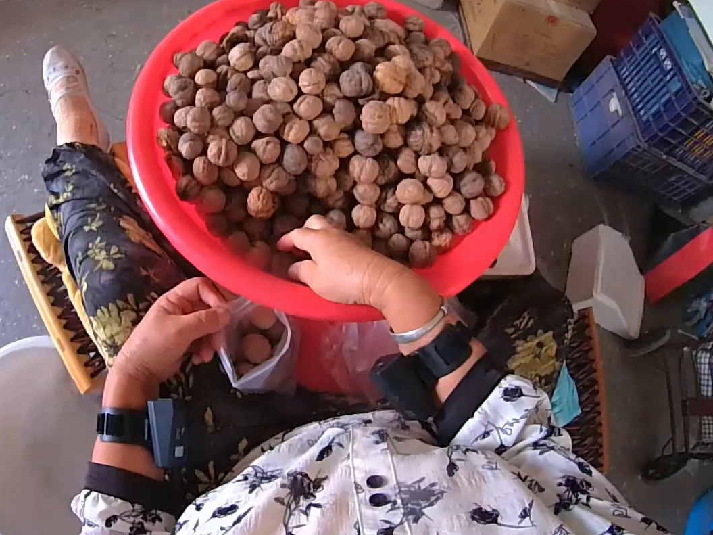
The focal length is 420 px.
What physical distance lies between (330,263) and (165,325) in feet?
0.568

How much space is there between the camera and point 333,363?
564mm

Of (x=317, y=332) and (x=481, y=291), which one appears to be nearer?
(x=317, y=332)

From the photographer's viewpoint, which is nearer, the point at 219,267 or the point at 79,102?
the point at 219,267

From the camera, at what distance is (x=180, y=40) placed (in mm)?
474

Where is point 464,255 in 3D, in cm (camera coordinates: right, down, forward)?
(13.5, -1.3, 50.7)

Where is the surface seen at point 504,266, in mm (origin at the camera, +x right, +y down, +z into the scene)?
(261, 1, 698)

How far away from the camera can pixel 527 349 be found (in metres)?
0.572

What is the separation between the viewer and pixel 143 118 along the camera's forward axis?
0.431m

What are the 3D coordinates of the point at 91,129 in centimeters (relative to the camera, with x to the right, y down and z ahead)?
(-45.6, -24.2, 59.2)

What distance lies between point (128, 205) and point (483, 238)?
480 millimetres

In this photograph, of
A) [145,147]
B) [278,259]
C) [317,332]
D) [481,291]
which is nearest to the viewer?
[145,147]

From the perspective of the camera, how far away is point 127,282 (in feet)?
1.366

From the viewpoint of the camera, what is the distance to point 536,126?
1.254 meters

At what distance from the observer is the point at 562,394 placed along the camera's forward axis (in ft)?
2.166

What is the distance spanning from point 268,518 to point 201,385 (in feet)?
0.746

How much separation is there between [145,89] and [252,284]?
287mm

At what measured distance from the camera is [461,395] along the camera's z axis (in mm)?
372

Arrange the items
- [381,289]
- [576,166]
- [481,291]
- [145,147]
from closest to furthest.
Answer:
[381,289] < [145,147] < [481,291] < [576,166]

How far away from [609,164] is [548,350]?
86.1 cm

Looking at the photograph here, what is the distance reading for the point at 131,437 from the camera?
0.330 meters

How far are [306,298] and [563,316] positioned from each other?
1.439 ft
